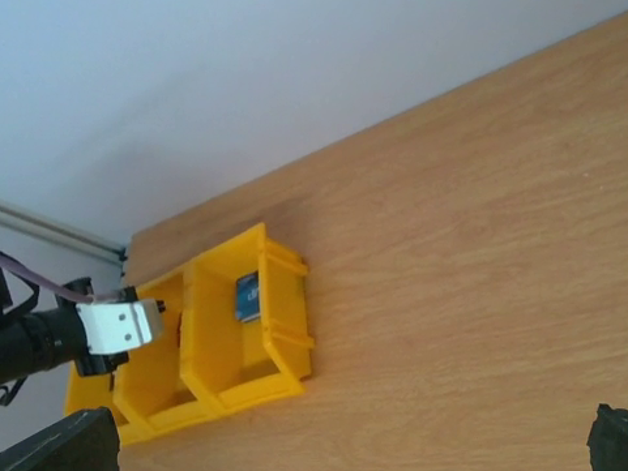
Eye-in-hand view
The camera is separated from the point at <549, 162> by 0.459 metres.
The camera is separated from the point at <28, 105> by 0.608 metres.
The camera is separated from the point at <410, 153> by 0.569 metres.
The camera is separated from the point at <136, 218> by 0.841 metres.
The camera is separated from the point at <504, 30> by 0.493 metres.
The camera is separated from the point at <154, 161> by 0.701 metres.
